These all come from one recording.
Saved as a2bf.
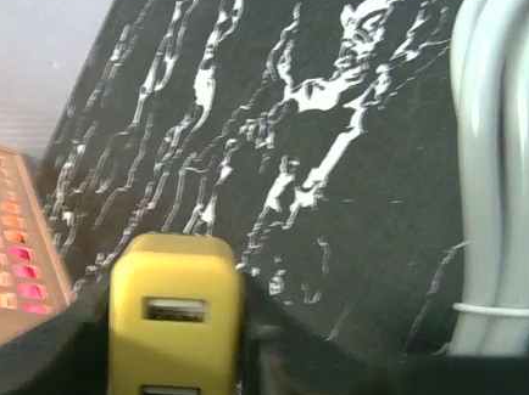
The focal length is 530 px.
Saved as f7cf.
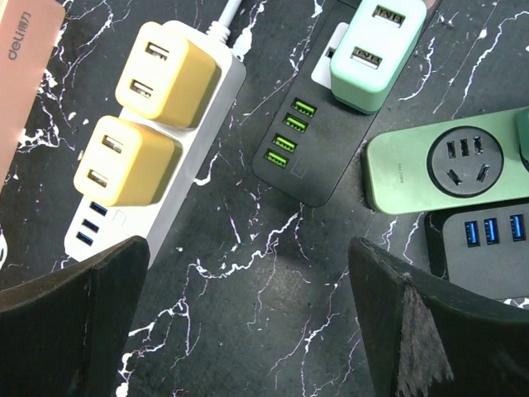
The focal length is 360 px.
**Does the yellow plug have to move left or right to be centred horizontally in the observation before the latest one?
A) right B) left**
A) right

